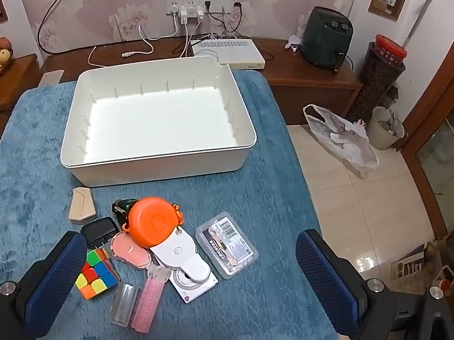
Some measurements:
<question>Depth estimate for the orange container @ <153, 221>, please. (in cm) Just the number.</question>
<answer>33.9</answer>
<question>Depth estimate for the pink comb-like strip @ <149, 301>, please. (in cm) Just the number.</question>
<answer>29.6</answer>
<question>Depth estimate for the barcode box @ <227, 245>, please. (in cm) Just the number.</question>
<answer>33.5</answer>
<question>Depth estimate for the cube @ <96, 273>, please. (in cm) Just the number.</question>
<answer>28.7</answer>
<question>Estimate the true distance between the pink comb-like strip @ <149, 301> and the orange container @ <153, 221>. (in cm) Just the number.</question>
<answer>11.3</answer>
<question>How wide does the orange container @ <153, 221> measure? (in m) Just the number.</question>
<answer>0.067</answer>
